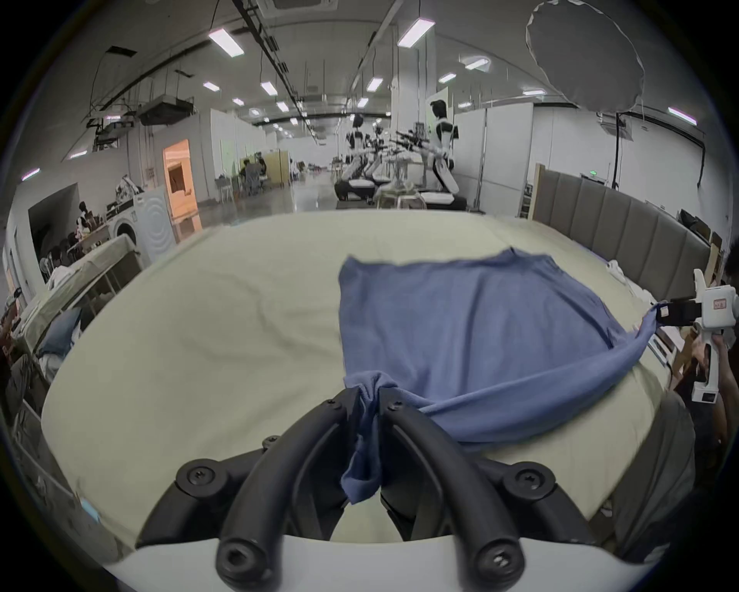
The point at 306,410 has a depth from the camera of 0.20 m.
The camera is separated from the point at 431,153 by 2.15 m.
Between the point at 375,149 and the point at 398,362, the object deeper in the scene is the point at 375,149.
Measured from the camera, the point at 247,369 is 0.24 m away.
Comparing how far the point at 505,187 and the point at 296,137 are from the camera, the nearer is the point at 505,187.
